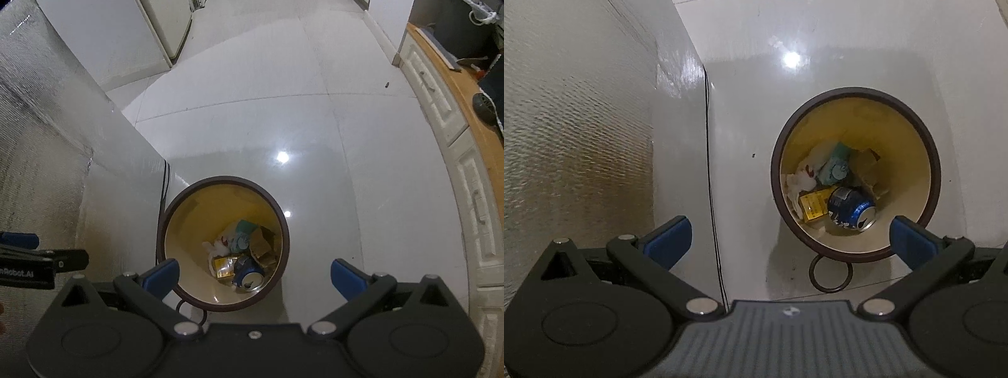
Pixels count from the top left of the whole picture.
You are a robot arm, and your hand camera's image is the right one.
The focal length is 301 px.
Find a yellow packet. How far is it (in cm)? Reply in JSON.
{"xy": [813, 206], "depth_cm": 60.4}
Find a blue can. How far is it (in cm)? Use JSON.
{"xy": [850, 207], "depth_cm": 54.3}
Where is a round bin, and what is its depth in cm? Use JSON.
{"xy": [932, 145], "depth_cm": 41.1}
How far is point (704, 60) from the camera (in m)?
0.703
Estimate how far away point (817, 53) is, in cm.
71.7
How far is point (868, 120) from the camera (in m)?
0.490
